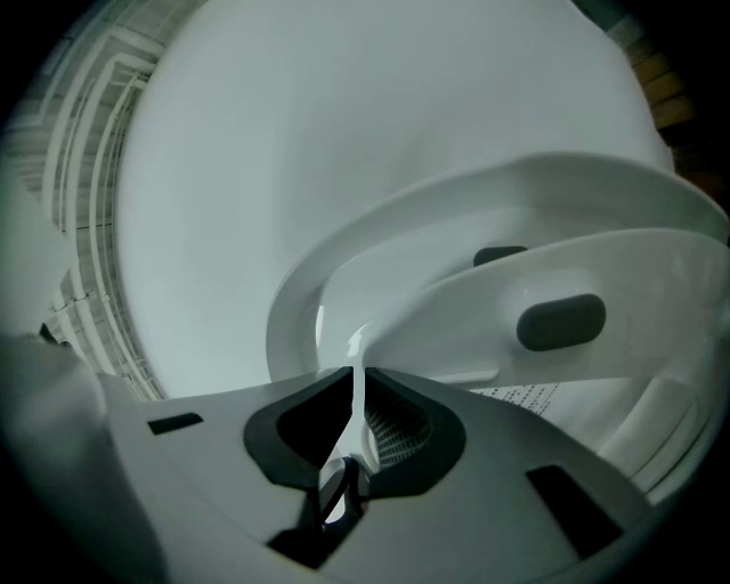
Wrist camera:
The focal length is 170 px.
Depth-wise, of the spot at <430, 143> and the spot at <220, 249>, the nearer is the spot at <430, 143>.
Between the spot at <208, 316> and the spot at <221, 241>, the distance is one hundred fifty millimetres.
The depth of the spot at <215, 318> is two hundred fifty-three millimetres.
